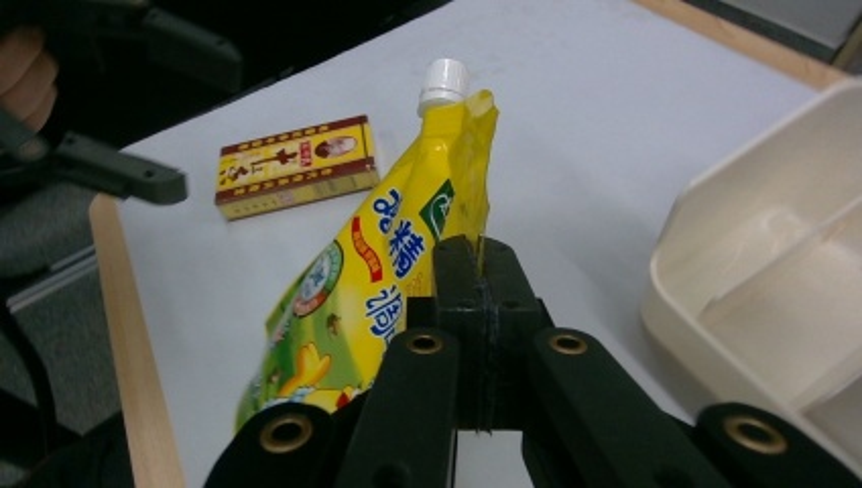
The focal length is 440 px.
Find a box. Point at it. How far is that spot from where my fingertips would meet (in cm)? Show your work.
Where the fingertips would meet: pixel (464, 269), depth ≈ 11.2 cm
Box: pixel (291, 167), depth ≈ 32.6 cm
Forward = object depth - fingertip depth = 32.6 - 11.2 = 21.4 cm
Right of the fingertips ≈ -11.1 cm
Down from the fingertips ≈ -6.3 cm
Straight-line distance = sqrt(forward^2 + right^2 + down^2) = sqrt(21.4^2 + (-11.1)^2 + (-6.3)^2) = 24.9 cm
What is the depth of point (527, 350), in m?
0.07
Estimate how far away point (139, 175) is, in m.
0.16
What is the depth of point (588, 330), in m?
0.25
